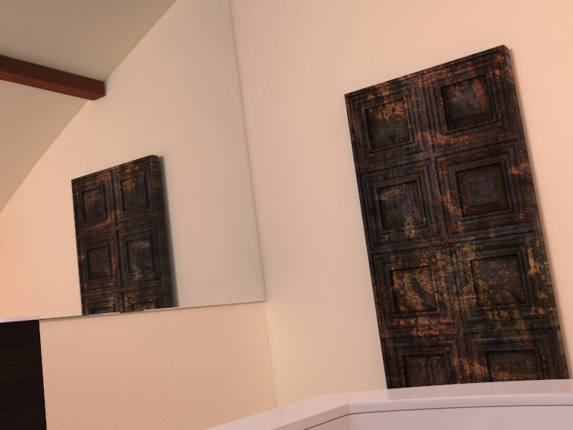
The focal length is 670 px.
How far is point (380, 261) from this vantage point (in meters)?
2.54

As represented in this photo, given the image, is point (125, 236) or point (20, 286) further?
point (125, 236)

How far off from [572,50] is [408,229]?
2.68 feet

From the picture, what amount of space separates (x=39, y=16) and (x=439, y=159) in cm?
147

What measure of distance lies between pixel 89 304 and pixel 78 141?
0.55 m

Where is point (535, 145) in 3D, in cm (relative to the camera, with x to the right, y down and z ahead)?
(85, -23, 229)

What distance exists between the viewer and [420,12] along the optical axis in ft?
8.52

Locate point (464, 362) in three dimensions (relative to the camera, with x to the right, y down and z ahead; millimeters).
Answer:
(621, 514, 2327)

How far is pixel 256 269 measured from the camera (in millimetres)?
2903

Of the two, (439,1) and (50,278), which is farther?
(439,1)

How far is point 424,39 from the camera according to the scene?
257 centimetres

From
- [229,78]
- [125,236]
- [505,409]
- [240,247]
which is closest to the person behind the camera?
[505,409]

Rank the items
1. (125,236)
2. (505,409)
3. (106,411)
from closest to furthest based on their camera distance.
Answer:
(505,409) → (106,411) → (125,236)

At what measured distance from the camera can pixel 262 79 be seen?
9.92ft

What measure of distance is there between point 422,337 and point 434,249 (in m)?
0.32

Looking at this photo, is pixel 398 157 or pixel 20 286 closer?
pixel 20 286

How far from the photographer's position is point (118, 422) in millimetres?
2205

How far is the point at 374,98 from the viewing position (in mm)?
2608

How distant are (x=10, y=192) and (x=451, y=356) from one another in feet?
5.13

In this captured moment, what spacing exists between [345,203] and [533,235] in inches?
30.3

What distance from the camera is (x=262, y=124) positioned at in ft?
9.84

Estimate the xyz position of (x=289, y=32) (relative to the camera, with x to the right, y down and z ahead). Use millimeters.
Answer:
(12, -797, 2960)

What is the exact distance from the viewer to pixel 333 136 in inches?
109
